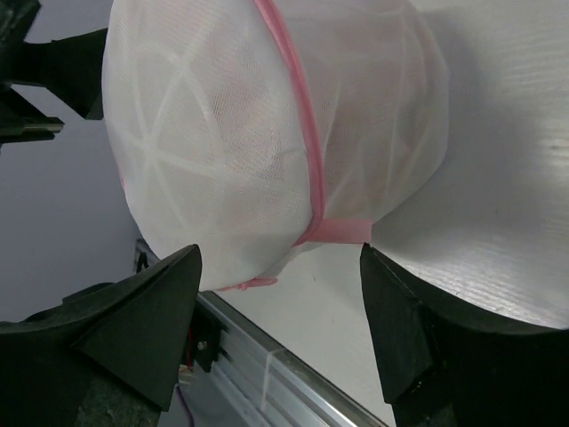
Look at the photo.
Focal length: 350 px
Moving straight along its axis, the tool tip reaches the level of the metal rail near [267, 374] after 1.8 cm.
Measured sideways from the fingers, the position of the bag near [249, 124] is 1.0 cm left.
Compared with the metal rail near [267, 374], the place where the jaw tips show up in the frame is higher.
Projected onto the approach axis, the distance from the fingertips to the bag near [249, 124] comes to 2.1 cm.
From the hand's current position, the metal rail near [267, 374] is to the left.
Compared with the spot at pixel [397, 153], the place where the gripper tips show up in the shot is lower.
